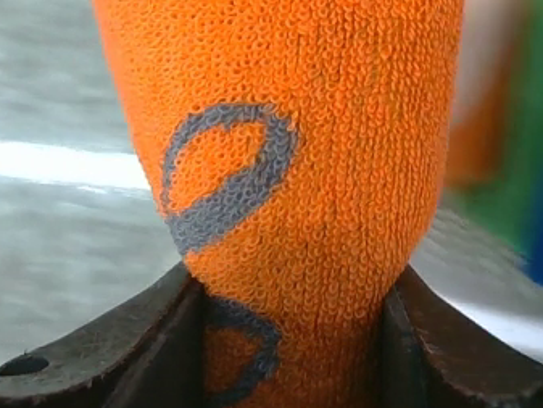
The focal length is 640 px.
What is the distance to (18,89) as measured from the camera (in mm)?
304

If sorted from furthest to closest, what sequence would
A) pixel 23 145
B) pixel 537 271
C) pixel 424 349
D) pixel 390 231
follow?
pixel 23 145
pixel 537 271
pixel 390 231
pixel 424 349

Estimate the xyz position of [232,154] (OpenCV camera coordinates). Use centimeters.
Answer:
(-0.6, -0.8, 9.7)

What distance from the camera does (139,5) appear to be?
0.095 m

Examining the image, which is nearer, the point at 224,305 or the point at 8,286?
the point at 224,305

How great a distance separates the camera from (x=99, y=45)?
29.4 cm

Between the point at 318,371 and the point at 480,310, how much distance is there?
0.124 metres

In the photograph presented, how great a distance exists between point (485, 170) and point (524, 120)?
24mm

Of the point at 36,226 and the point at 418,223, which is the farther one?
the point at 36,226

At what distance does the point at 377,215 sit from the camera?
10.2 centimetres

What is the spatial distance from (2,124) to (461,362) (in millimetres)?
284

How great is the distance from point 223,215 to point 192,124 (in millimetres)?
15

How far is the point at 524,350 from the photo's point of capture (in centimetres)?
21.9

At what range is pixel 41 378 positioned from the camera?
72mm

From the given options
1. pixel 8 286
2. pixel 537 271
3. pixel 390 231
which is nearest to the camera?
pixel 390 231

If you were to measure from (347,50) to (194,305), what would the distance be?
0.048 meters

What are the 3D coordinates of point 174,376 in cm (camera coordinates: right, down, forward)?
(-1.4, 2.5, 9.4)

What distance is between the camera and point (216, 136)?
0.316ft

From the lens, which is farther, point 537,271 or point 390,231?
point 537,271

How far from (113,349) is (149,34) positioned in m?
0.046

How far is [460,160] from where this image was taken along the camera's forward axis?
0.758ft

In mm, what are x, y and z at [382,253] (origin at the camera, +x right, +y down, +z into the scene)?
(18, 8, 104)

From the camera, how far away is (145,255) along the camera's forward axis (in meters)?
0.320
